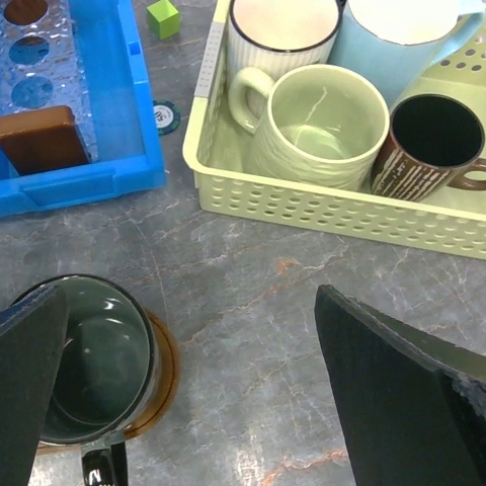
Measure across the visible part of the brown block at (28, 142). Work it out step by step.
True size ≈ 5.9 cm
Edge pixels: (1, 147), (78, 133)
Size in pixels = √((78 − 1)² + (147 − 133)²) = 78 px
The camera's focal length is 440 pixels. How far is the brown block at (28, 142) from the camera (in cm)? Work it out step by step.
Distance = focal length × true size / size in pixels = 440 × 5.9 / 78 = 33.3 cm
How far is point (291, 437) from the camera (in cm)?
32.3
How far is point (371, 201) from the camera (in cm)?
30.3
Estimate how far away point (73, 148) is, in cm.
35.1
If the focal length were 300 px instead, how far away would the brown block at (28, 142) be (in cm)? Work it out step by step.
Distance = focal length × true size / size in pixels = 300 × 5.9 / 78 = 22.7 cm
